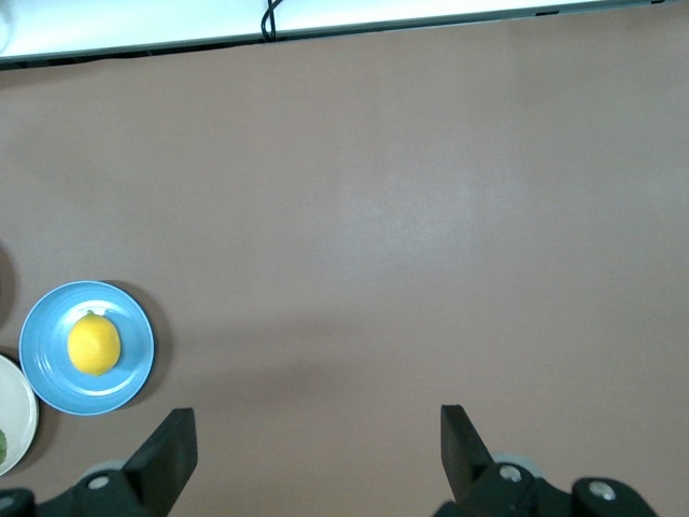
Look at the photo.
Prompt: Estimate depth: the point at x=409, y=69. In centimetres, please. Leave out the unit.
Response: 63.4

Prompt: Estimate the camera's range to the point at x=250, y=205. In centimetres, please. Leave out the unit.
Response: 63.3

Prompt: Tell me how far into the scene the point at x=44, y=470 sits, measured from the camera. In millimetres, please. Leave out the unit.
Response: 631

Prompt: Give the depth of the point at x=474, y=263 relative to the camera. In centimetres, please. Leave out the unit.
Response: 62.8

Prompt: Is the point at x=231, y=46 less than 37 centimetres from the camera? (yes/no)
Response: no

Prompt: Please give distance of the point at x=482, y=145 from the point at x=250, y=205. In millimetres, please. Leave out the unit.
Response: 364

